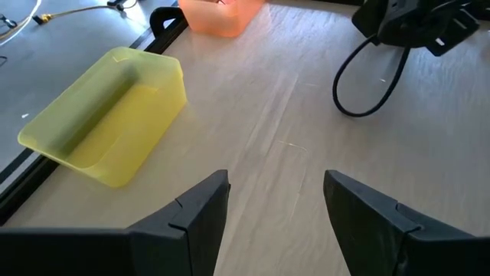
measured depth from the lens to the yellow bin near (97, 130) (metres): 0.36
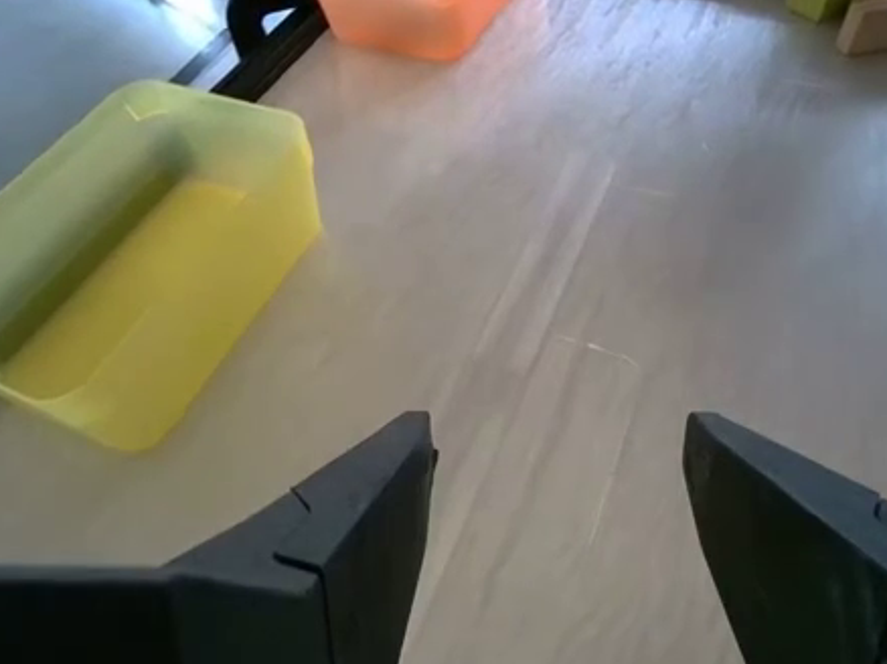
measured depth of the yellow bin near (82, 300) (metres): 0.36
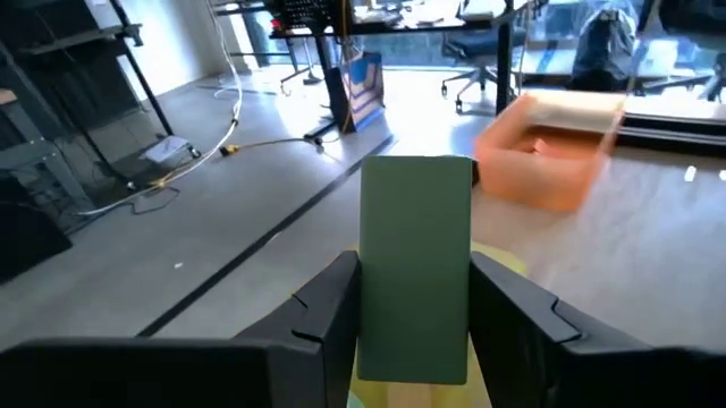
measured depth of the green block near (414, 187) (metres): 0.09
